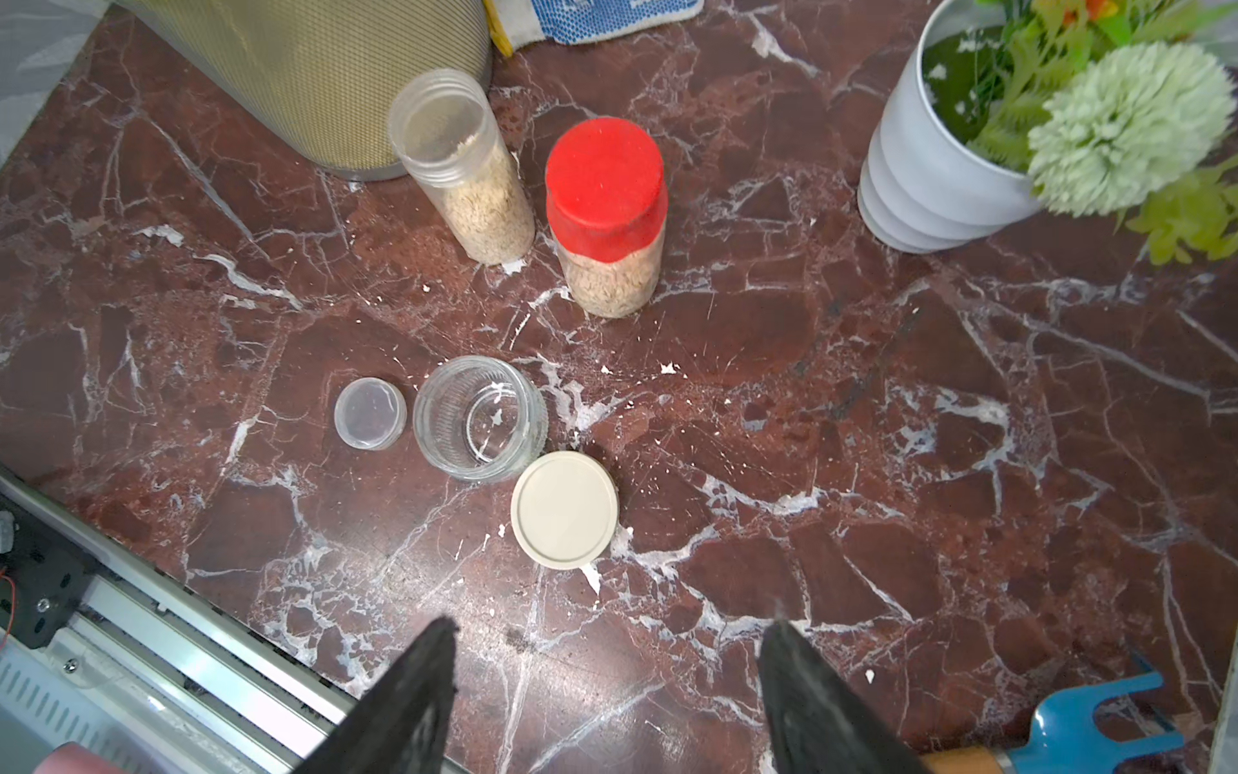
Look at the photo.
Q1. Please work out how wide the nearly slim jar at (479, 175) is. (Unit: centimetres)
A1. 5.8 centimeters

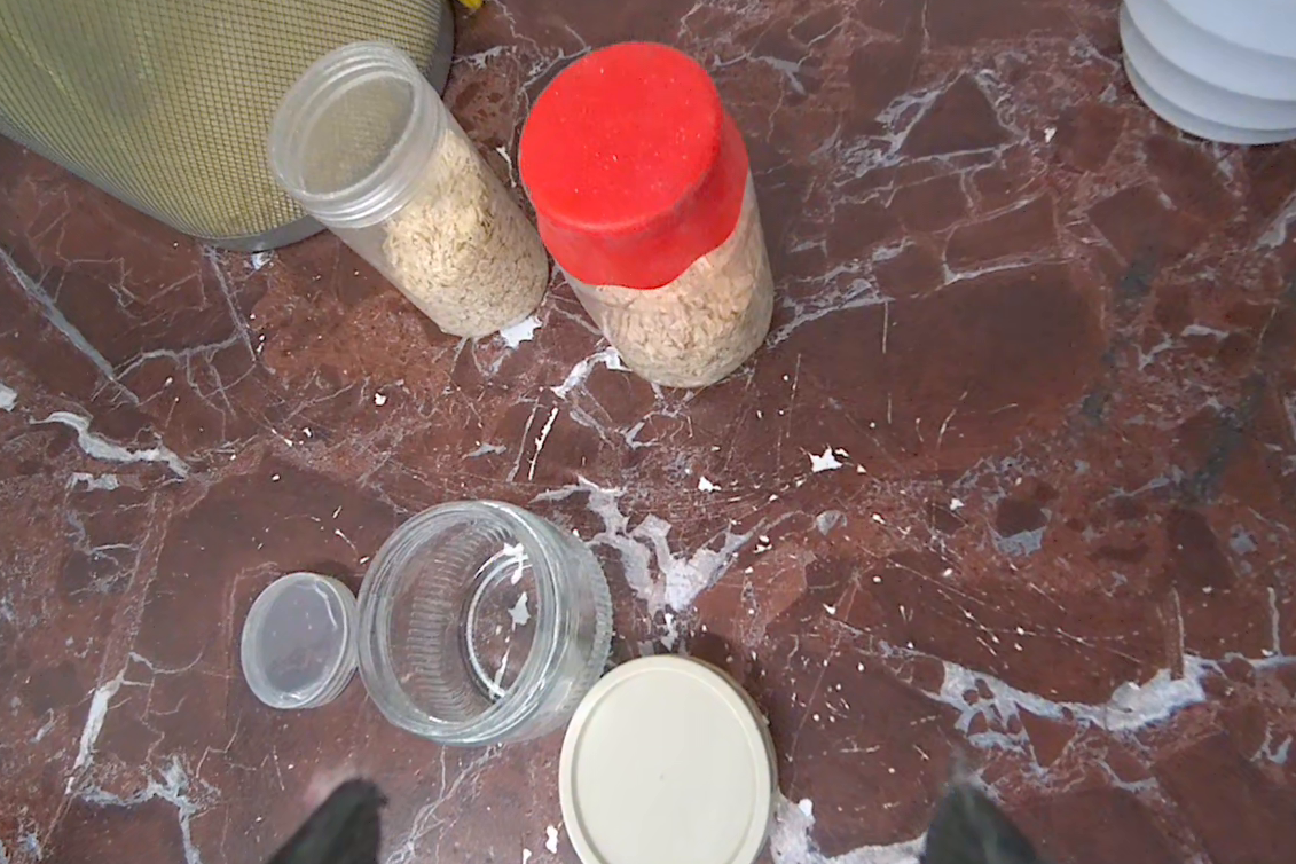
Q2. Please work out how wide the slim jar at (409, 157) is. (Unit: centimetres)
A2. 6.0 centimeters

